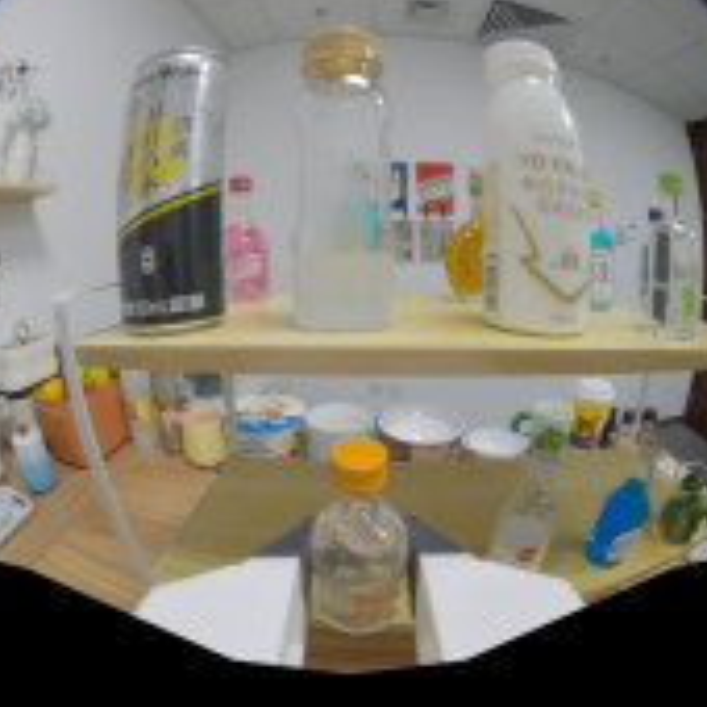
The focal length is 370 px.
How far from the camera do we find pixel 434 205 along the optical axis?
1798mm

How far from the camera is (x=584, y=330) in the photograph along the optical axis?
0.510 ft

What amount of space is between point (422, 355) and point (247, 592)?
0.310 feet

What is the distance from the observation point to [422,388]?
2.045 meters

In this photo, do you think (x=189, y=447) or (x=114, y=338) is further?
(x=189, y=447)

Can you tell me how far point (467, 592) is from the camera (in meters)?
0.070

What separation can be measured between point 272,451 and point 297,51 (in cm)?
223.1

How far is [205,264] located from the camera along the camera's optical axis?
0.497ft

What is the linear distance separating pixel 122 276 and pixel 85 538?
475 mm

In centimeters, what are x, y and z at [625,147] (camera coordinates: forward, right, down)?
(157.1, 183.2, -136.6)

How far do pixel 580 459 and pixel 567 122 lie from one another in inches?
13.60

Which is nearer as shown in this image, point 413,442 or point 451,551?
point 451,551

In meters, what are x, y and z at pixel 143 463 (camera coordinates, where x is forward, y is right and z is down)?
(0.591, -0.401, 0.214)

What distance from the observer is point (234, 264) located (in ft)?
0.811

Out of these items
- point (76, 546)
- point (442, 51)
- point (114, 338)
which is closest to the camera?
point (114, 338)

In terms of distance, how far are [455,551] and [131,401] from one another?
0.694 metres

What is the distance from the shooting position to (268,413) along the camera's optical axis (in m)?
0.598

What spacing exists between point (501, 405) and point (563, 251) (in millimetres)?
2109

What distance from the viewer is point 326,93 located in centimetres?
12.5

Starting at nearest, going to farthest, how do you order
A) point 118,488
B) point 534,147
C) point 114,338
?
point 534,147 < point 114,338 < point 118,488

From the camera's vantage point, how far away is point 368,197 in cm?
13.7

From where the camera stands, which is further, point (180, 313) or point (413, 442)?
point (413, 442)

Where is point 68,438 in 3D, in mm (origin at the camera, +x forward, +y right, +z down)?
(505, -529, 162)
